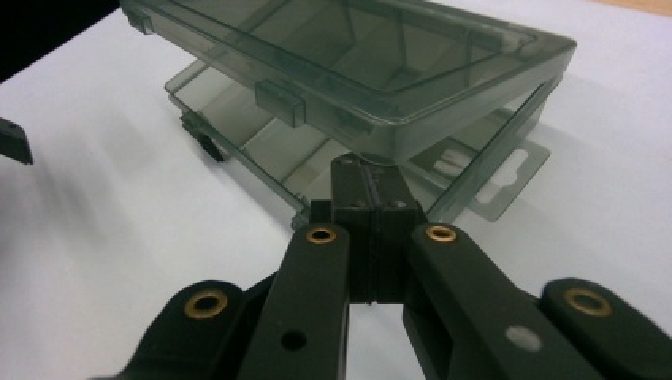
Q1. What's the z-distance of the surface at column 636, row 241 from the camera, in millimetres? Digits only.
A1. 147

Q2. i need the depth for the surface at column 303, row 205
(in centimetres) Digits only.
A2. 15.1

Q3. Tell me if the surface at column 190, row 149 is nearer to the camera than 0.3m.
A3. yep

